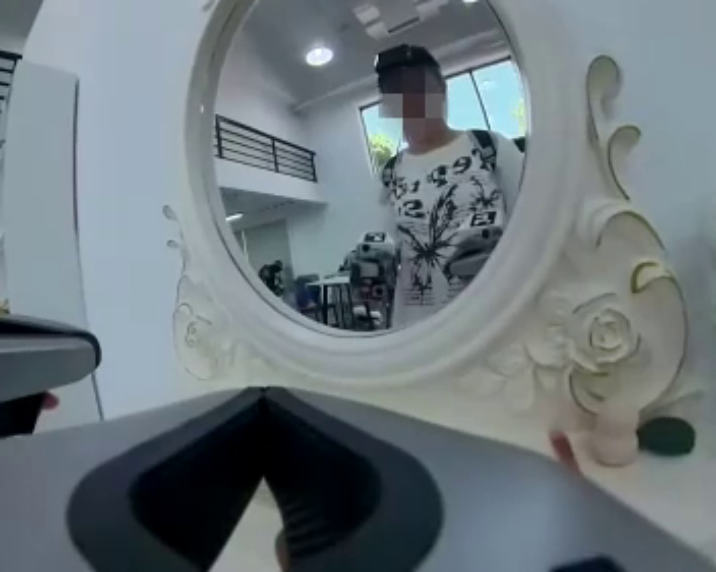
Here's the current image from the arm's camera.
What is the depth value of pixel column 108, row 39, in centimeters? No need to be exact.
58 centimeters
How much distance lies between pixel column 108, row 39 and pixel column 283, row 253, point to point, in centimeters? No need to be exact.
104 centimeters
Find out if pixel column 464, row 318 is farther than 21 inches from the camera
no
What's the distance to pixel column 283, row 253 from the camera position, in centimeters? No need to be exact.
42 centimeters
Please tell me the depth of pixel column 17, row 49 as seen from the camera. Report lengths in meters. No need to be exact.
1.36 meters
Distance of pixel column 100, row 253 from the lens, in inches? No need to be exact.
27 inches
